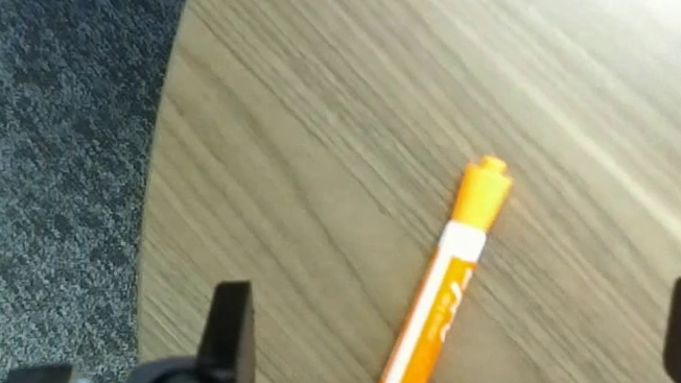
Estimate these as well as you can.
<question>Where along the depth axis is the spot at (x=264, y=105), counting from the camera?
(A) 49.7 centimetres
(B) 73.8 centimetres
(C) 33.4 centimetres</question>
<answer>(C) 33.4 centimetres</answer>
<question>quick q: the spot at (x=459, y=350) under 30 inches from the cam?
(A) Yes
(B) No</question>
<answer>(A) Yes</answer>
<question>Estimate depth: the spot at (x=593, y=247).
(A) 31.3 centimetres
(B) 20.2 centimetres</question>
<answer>(A) 31.3 centimetres</answer>
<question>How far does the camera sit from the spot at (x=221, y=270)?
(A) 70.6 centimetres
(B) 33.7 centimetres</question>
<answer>(B) 33.7 centimetres</answer>
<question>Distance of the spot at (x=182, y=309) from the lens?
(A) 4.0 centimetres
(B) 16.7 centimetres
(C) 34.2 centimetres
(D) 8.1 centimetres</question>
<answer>(C) 34.2 centimetres</answer>
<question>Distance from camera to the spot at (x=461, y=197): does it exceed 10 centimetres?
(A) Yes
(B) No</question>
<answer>(A) Yes</answer>
